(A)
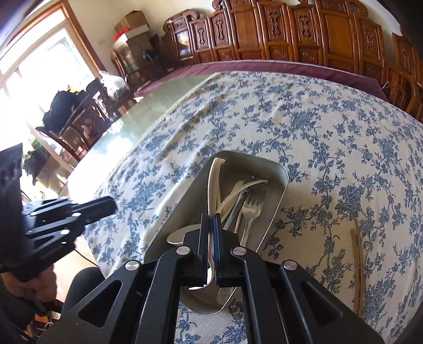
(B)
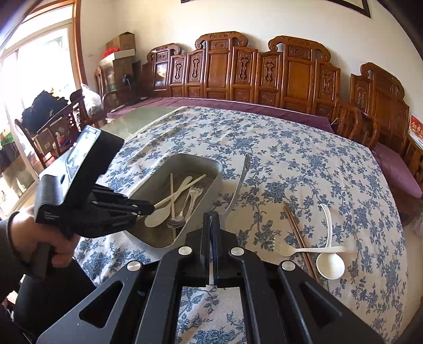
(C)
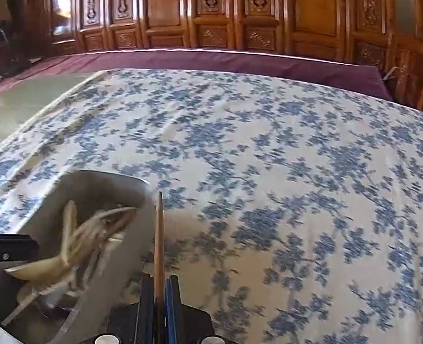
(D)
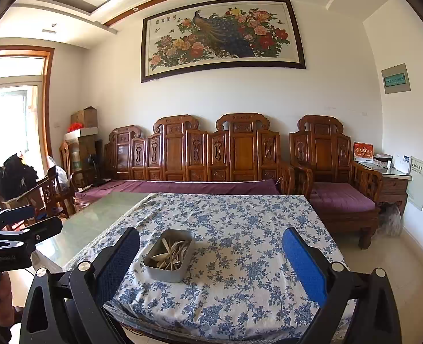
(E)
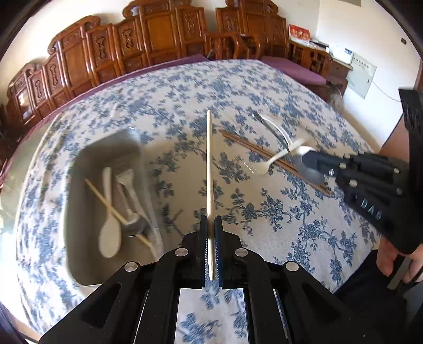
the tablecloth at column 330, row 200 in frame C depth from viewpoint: 36 cm
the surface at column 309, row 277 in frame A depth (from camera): 5 cm
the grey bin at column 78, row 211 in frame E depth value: 17 cm
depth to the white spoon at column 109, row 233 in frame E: 17 cm
